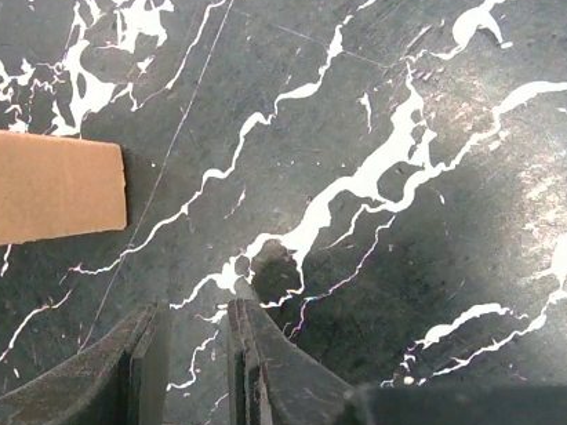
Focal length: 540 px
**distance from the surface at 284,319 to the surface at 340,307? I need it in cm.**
2.0cm.

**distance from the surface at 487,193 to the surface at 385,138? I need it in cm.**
3.4cm.

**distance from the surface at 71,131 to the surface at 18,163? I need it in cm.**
5.9cm.

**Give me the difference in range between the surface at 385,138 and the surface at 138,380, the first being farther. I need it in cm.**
7.2cm.

